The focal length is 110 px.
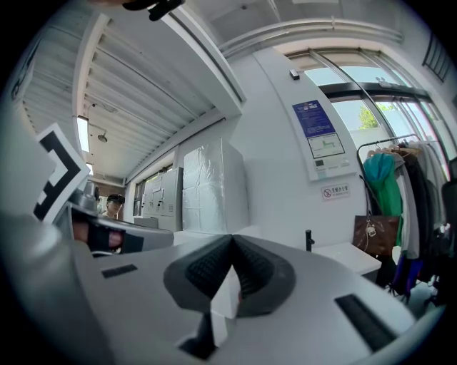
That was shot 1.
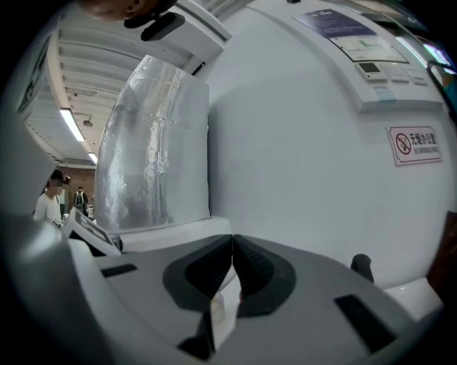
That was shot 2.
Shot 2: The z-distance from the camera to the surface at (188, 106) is 14.6 inches.
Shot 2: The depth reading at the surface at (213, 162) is 20.1 inches.
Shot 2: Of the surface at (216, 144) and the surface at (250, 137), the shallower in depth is the surface at (250, 137).
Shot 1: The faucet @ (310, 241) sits 23.2 inches from the camera.
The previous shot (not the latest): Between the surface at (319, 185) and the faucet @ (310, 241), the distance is 17.5 inches.
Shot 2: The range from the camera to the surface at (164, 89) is 11.4 inches.
